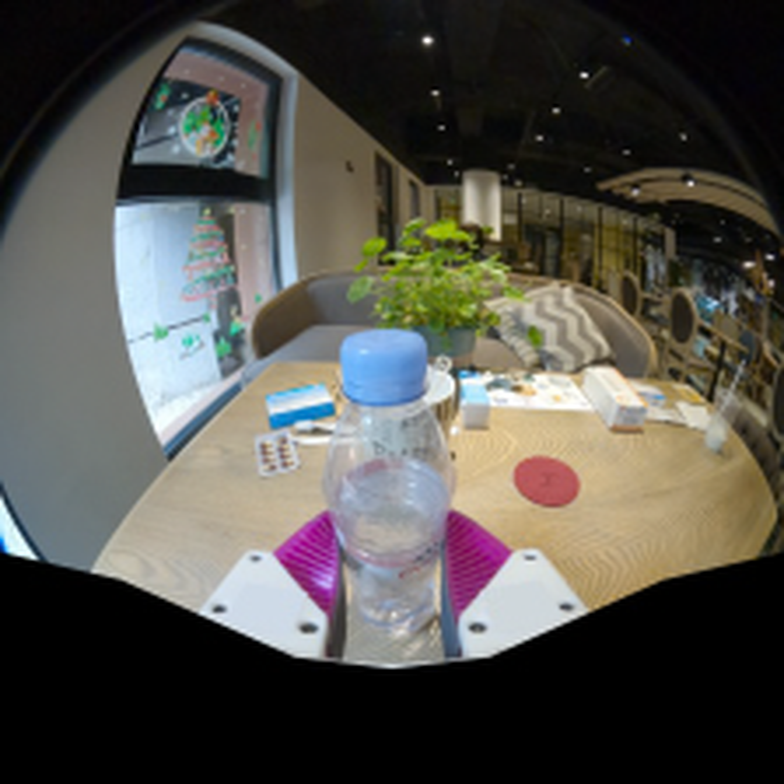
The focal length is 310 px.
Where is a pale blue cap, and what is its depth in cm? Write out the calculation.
Pixel: (386, 365)
Edges: (341, 367), (425, 367)
Size in the image = 425 − 341 = 84 px
True size ≈ 2.6 cm
Distance = focal length × true size ÷ size in the image = 310 × 2.6 ÷ 84 = 9.6 cm
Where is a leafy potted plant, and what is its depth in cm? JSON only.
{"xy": [439, 281], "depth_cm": 46.7}
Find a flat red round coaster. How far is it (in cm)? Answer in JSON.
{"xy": [547, 481], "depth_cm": 32.8}
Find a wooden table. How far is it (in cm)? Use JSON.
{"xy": [211, 491], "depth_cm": 31.4}
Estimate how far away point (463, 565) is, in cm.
9.3
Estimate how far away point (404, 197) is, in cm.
430.1
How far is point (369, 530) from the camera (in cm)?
9.9
